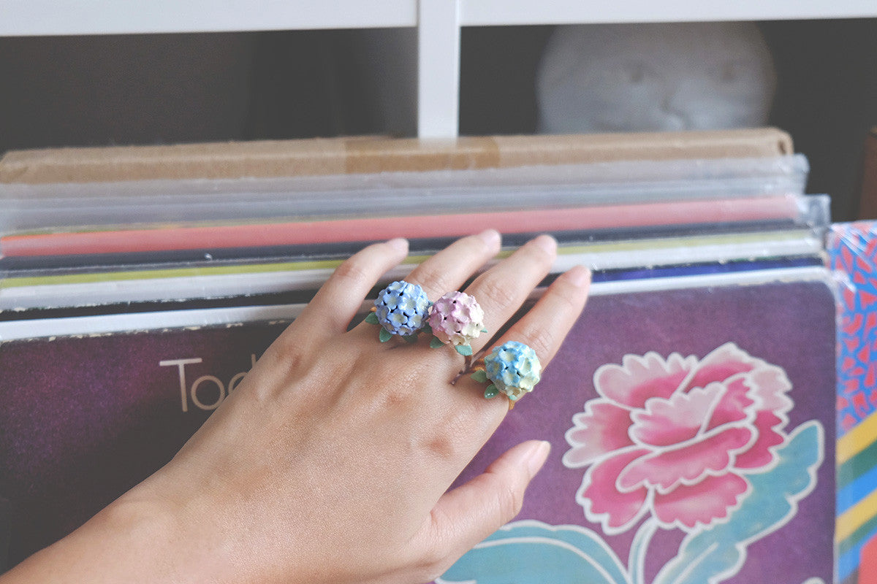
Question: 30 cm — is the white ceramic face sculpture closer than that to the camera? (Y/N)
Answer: N

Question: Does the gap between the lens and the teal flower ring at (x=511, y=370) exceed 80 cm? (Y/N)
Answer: N

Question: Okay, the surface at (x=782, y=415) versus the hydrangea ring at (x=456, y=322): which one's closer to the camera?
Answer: hydrangea ring at (x=456, y=322)

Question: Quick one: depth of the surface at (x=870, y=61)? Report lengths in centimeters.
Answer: 49.6

